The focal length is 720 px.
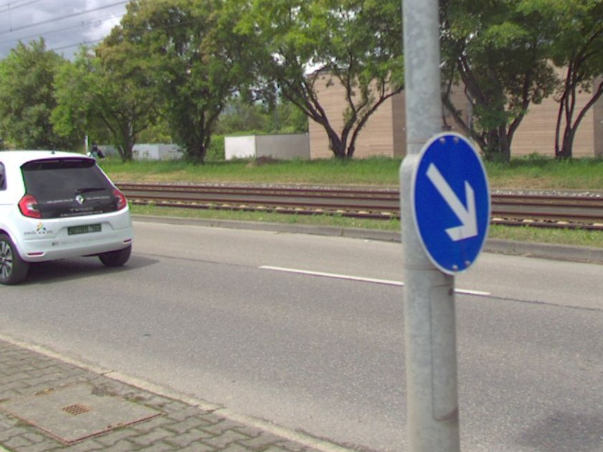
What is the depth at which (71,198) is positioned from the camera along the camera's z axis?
7.90 meters

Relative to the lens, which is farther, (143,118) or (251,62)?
(143,118)

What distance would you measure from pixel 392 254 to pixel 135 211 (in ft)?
11.6

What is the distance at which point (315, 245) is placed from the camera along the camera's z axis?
10784mm

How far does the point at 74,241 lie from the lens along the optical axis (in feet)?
25.4

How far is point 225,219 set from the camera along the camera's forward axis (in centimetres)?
1400

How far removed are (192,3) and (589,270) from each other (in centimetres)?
2494

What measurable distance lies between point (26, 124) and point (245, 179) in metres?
33.6

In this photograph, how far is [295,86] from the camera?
93.8ft

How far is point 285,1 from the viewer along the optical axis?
2511cm

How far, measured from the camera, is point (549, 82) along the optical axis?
84.7 feet

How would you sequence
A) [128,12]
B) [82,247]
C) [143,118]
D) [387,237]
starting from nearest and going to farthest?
[82,247]
[387,237]
[128,12]
[143,118]

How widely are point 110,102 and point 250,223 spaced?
86.5 ft

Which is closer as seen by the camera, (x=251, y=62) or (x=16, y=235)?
(x=16, y=235)

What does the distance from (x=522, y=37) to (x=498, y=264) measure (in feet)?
44.1

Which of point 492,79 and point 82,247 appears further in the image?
point 492,79

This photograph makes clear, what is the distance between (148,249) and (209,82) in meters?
25.0

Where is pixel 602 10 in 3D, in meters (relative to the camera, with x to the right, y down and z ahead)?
(9.28, -6.44, 21.53)

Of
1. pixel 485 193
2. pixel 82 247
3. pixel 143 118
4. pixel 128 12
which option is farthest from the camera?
pixel 143 118

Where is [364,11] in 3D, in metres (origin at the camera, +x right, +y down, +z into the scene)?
(2.01, -6.68, 22.60)

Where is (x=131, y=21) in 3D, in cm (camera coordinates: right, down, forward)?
(-726, -845, 3007)

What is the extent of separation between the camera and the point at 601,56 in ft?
77.3

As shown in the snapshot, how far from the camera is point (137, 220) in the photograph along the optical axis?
27.3 feet
